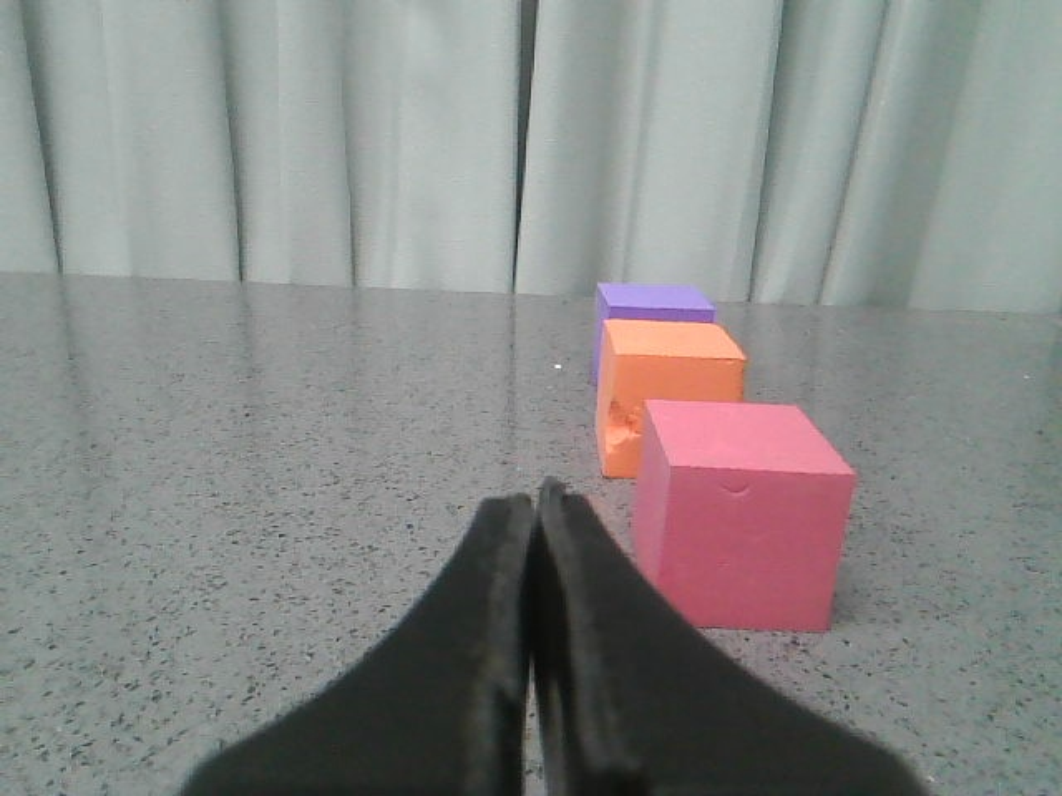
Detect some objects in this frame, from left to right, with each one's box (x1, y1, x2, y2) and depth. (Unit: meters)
white curtain: [0, 0, 1062, 312]; 0.690 m
purple block: [592, 284, 715, 383]; 0.467 m
orange block: [596, 318, 747, 478]; 0.362 m
pink block: [634, 400, 856, 632]; 0.261 m

